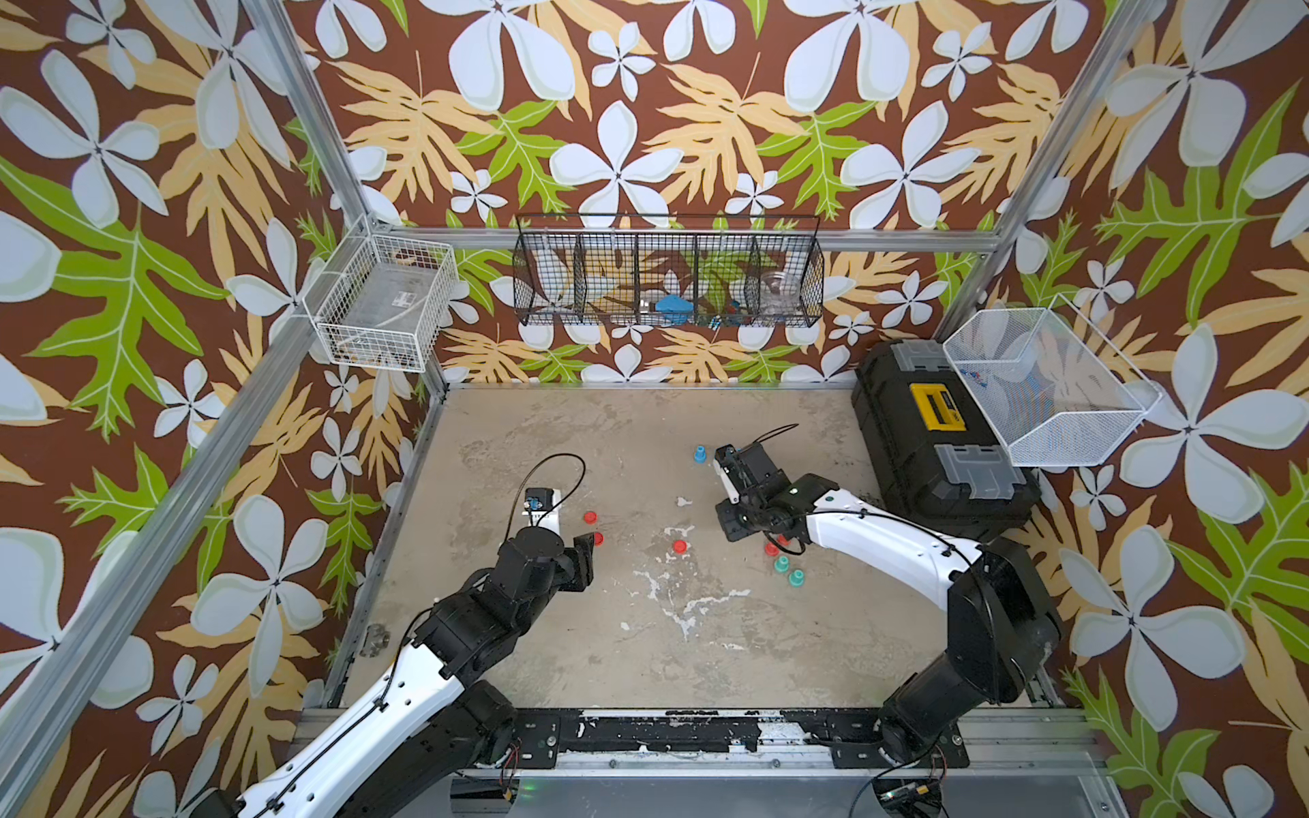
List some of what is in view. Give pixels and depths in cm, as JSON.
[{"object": "white mesh basket", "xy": [1054, 393], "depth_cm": 83.5}, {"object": "black wire basket", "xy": [673, 271], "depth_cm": 102.1}, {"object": "white wire basket", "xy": [373, 300], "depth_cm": 87.5}, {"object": "black toolbox", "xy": [928, 444], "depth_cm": 89.7}, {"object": "black base rail", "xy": [850, 739], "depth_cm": 75.7}]
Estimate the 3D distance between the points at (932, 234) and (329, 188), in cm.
110.0
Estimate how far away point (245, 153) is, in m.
0.671
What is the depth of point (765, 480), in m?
0.688
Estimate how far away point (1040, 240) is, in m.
0.875
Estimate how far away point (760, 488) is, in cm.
68.2
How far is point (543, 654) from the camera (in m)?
0.844
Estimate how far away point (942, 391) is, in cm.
98.0
